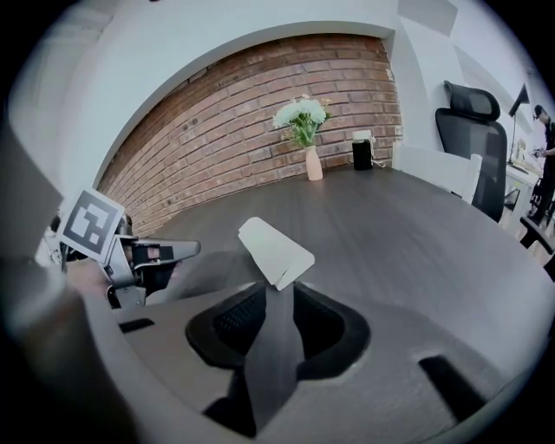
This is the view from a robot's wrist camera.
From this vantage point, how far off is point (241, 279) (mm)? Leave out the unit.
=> 182
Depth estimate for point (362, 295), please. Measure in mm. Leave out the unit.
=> 114
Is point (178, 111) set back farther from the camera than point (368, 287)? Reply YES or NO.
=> YES
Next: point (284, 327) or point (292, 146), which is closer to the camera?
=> point (284, 327)
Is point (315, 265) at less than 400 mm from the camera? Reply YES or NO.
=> YES
